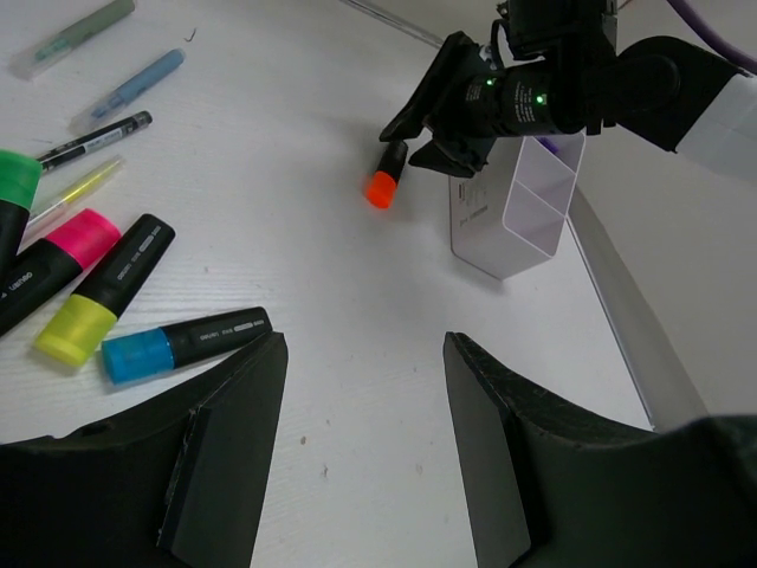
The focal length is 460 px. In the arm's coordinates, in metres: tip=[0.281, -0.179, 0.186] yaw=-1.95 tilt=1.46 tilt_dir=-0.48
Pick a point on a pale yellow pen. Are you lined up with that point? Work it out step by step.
Pale yellow pen: at (53, 207)
Where the gripper would land if it went straight down: (185, 441)
Offset right in the image ≈ -0.104 m
Offset up in the image ≈ 0.118 m
Image right, in the arm's axes = (cos(yaw), sin(yaw)) = (cos(-1.95), sin(-1.95)) = (-0.370, -0.929)
Image up, in the arm's axes = (-sin(yaw), cos(yaw)) = (0.929, -0.370)
Move = offset right * image right + offset up * image up = -0.104 * (-0.370, -0.929) + 0.118 * (0.929, -0.370) = (0.148, 0.053) m
New position = tip + move = (0.281, -0.179) + (0.148, 0.053) = (0.429, -0.126) m
Distance to move = sqrt(0.148^2 + 0.053^2) = 0.157 m
Lined up (within 0.02 m)? 0.157 >= 0.02, so no
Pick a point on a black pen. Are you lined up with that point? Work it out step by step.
Black pen: at (116, 130)
Where the gripper would land if it went straight down: (185, 441)
Offset right in the image ≈ -0.089 m
Offset up in the image ≈ 0.188 m
Image right, in the arm's axes = (cos(yaw), sin(yaw)) = (cos(-1.95), sin(-1.95)) = (-0.370, -0.929)
Image up, in the arm's axes = (-sin(yaw), cos(yaw)) = (0.929, -0.370)
Move = offset right * image right + offset up * image up = -0.089 * (-0.370, -0.929) + 0.188 * (0.929, -0.370) = (0.208, 0.013) m
New position = tip + move = (0.281, -0.179) + (0.208, 0.013) = (0.489, -0.166) m
Distance to move = sqrt(0.208^2 + 0.013^2) = 0.208 m
Lined up (within 0.02 m)? 0.208 >= 0.02, so no
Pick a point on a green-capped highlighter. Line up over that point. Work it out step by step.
Green-capped highlighter: at (19, 170)
Where the gripper would land if it went straight down: (185, 441)
Offset right in the image ≈ -0.122 m
Offset up in the image ≈ 0.120 m
Image right, in the arm's axes = (cos(yaw), sin(yaw)) = (cos(-1.95), sin(-1.95)) = (-0.370, -0.929)
Image up, in the arm's axes = (-sin(yaw), cos(yaw)) = (0.929, -0.370)
Move = offset right * image right + offset up * image up = -0.122 * (-0.370, -0.929) + 0.120 * (0.929, -0.370) = (0.157, 0.069) m
New position = tip + move = (0.281, -0.179) + (0.157, 0.069) = (0.438, -0.110) m
Distance to move = sqrt(0.157^2 + 0.069^2) = 0.171 m
Lined up already (within 0.02 m)? 0.171 >= 0.02, so no
